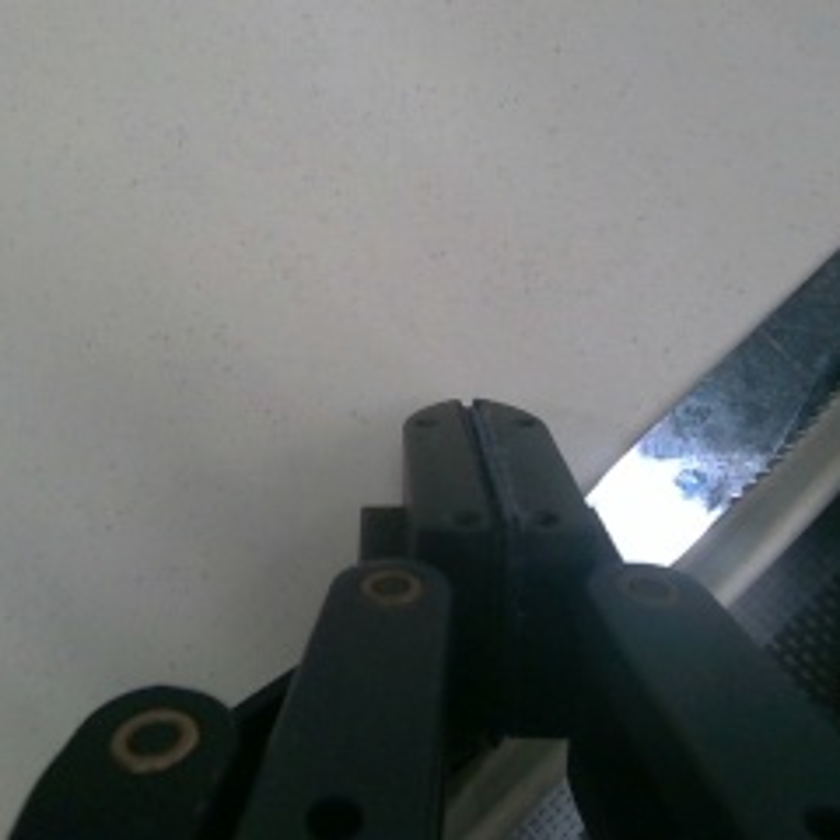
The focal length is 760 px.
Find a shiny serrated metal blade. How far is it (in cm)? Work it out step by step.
Pixel: (750, 407)
Edge pixels: (747, 339), (818, 411)
Size in the image = √((818 - 747)² + (411 - 339)²) = 101 px
Real size ≈ 1.4 cm
Depth = focal length × real size / size in the image = 760 × 1.4 / 101 = 10.5 cm
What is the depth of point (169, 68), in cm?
13.0
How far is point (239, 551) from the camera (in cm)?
11.9
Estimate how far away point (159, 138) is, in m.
0.13
